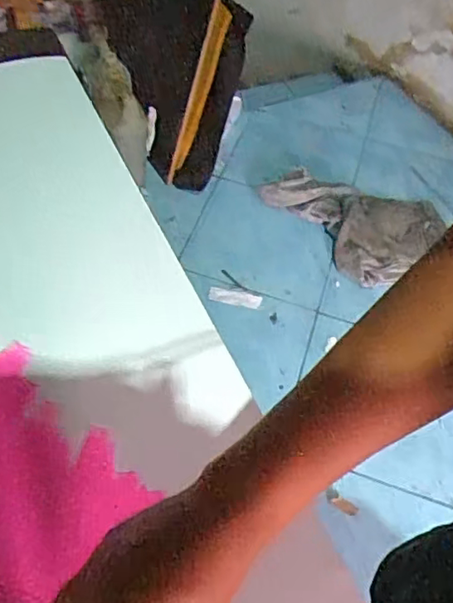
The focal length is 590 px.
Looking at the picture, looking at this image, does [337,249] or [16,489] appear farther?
[337,249]

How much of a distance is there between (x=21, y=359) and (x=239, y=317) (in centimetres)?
100.4

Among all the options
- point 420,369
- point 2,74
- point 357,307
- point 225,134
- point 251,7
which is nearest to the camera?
point 420,369

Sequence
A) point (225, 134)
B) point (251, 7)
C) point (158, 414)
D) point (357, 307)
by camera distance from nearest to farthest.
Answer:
point (158, 414) → point (357, 307) → point (251, 7) → point (225, 134)

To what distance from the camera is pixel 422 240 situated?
5.544 ft

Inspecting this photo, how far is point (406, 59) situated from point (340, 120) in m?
0.427

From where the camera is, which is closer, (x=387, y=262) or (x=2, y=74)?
(x=2, y=74)

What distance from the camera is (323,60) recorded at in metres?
2.124

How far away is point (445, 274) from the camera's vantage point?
12.97 inches

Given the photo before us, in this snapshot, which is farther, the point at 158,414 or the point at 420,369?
the point at 158,414

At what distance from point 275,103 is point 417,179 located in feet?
1.768

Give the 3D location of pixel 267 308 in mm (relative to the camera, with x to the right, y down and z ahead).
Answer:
(105, 17, 1531)

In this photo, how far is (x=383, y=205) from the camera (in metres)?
1.781

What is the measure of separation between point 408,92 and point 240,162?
2.577 feet

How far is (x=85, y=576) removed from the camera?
331 mm

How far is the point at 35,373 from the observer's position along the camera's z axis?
512mm

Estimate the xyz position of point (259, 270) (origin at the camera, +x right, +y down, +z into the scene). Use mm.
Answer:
(87, -82, 1588)

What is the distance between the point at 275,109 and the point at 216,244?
24.49 inches

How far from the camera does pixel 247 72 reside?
2042 mm

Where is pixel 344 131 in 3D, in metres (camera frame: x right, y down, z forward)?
(0.383, -0.554, 1.951)

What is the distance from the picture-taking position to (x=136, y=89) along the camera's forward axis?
169.1 centimetres

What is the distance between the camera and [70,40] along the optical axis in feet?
6.284

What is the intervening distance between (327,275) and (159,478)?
3.823ft
